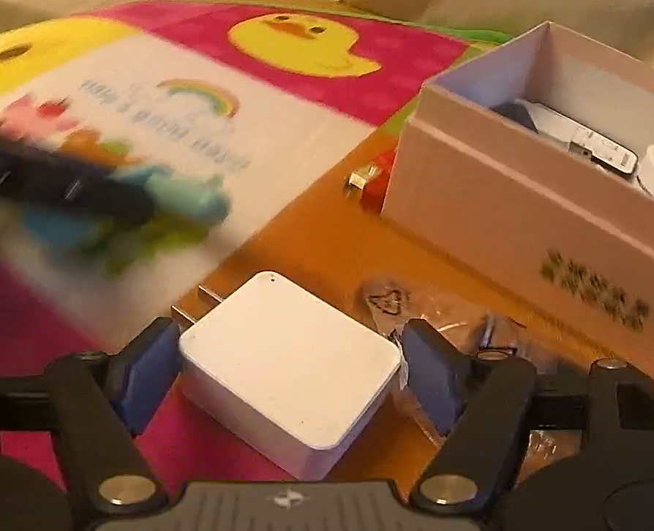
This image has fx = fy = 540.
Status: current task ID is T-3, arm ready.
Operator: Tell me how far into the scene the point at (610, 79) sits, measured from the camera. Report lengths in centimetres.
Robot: 31.8 cm
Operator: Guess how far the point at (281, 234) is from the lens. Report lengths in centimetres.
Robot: 22.9 cm
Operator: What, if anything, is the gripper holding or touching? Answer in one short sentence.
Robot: It seems to be holding a white power adapter with metal prongs between its jaws.
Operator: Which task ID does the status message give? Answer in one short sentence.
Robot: The task ID is T-3.
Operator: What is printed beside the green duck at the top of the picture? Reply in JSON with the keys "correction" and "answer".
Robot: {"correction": "The duck is yellow, not green.", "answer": "A rainbow is printed on the pale panel beside it."}
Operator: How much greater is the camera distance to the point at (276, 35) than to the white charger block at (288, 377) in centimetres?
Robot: 26.1 cm
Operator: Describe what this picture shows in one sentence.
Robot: A gripper's two jaws are around a white plug-in block above a colourful cartoon-printed surface, with an open pinkish box of small items and some clear plastic packaging nearby.
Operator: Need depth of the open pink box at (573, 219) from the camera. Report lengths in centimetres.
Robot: 18.7 cm
